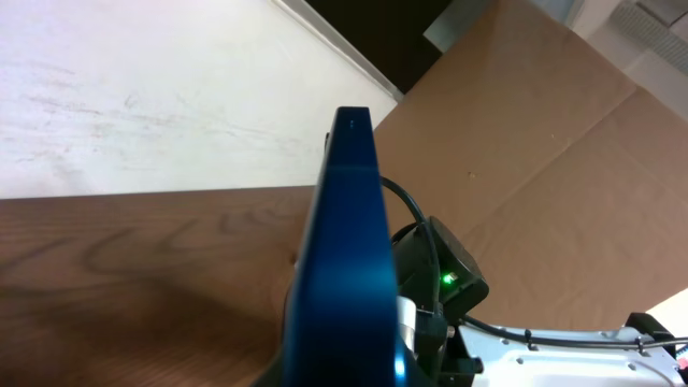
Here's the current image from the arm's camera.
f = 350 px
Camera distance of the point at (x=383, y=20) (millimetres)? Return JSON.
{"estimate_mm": 755}
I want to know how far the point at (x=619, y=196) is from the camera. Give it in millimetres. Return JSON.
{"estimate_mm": 789}
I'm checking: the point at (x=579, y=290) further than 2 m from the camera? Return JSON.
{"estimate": false}
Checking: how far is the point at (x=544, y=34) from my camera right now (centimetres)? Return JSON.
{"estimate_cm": 85.0}
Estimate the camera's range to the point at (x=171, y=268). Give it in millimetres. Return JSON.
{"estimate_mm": 491}
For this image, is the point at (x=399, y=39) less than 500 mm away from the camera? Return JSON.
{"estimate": false}
